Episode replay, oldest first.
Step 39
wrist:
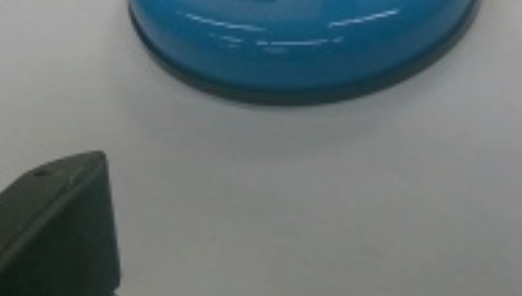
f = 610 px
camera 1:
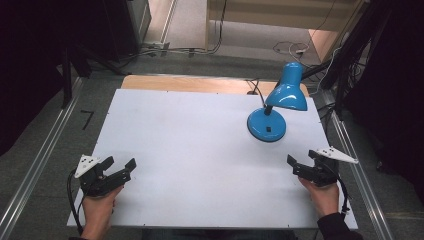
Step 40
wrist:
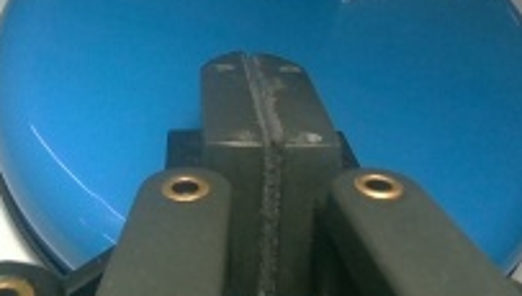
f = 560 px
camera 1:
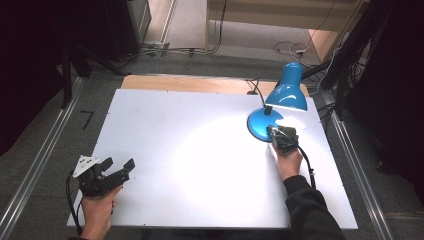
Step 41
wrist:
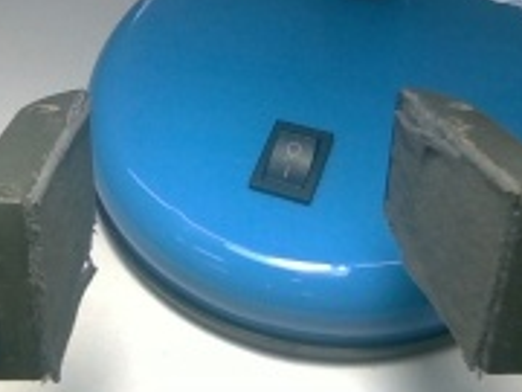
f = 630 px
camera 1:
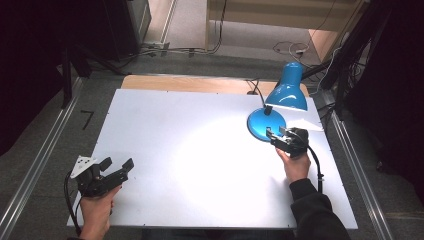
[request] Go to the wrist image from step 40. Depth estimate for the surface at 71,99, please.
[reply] The camera sees the surface at 71,99 at a depth of 11.5 cm.
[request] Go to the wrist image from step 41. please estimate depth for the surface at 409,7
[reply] Along the camera's viewing axis, the surface at 409,7 is 18.3 cm out.
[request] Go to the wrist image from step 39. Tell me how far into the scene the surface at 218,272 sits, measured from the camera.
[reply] The image puts the surface at 218,272 at a depth of 17.7 cm.
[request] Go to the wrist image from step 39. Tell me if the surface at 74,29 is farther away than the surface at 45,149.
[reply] yes
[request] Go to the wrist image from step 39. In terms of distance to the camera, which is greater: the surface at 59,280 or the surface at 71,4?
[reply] Between the surface at 59,280 and the surface at 71,4, the object deeper in the scene is the surface at 71,4.
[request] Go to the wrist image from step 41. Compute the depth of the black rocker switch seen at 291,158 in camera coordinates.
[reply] Relative to the camera, the black rocker switch seen at 291,158 sits at a depth of 15.4 cm.
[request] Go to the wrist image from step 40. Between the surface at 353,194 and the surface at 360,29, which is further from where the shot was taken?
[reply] From the camera's viewpoint, the farther of the surface at 360,29 and the surface at 353,194 is the surface at 360,29.
